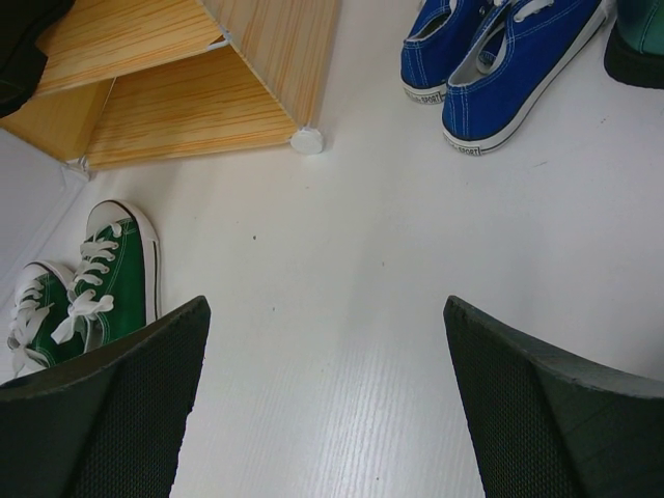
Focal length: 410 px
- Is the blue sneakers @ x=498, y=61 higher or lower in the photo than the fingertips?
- Higher.
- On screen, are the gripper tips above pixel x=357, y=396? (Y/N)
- Y.
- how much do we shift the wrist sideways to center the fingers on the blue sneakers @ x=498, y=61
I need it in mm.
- 146 millimetres to the right.
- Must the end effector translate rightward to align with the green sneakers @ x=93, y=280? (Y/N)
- N.
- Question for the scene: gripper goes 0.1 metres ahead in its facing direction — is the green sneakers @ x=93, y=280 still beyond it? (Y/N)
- Y.
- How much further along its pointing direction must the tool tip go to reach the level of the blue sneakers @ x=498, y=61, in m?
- 0.261 metres.
